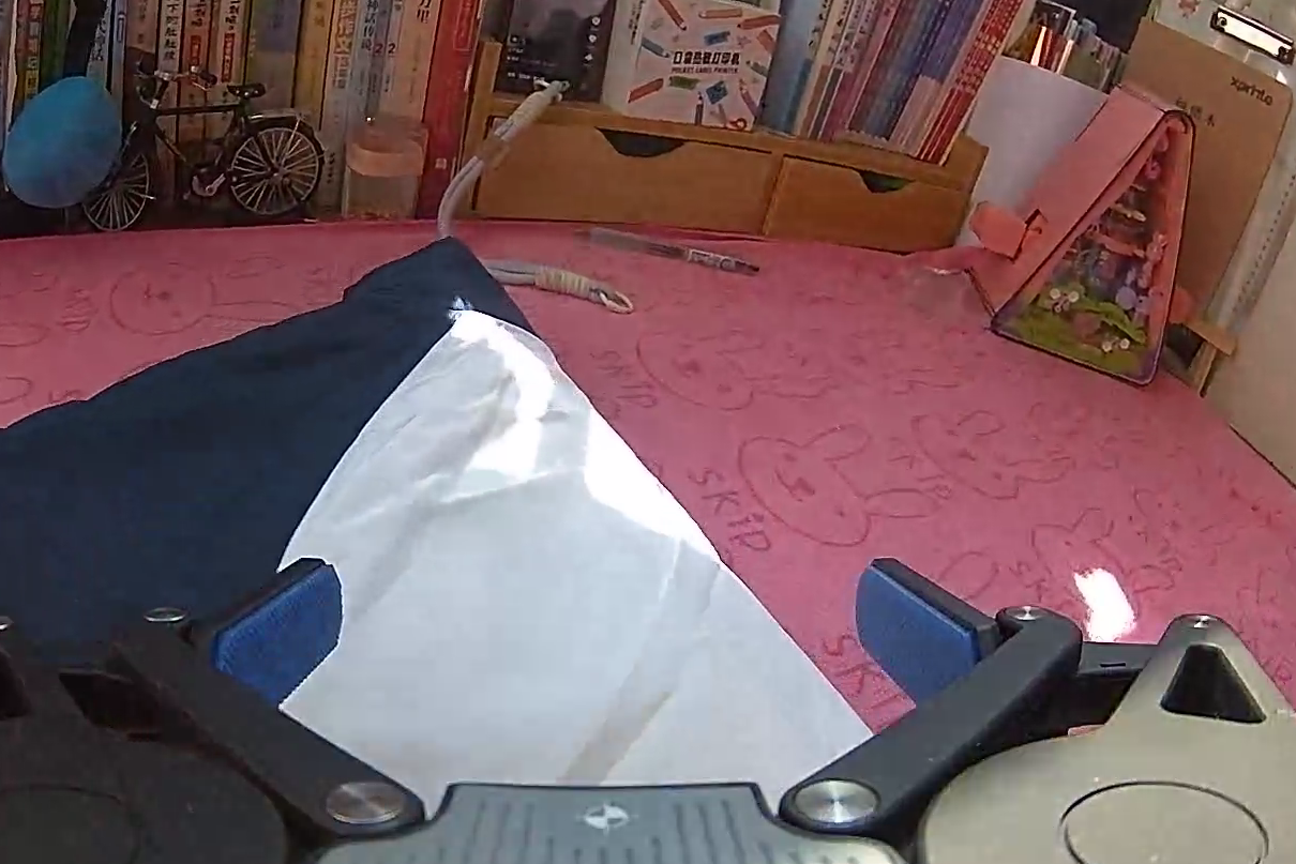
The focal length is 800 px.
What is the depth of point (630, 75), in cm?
52.2
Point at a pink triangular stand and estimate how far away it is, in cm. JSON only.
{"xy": [1074, 272], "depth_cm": 58.8}
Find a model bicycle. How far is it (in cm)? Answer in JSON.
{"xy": [265, 156], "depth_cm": 46.1}
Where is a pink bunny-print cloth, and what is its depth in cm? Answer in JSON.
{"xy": [830, 408], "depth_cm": 44.2}
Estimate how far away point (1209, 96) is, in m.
0.588
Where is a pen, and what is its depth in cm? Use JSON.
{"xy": [598, 233], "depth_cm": 55.8}
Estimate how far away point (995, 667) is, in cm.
8.0
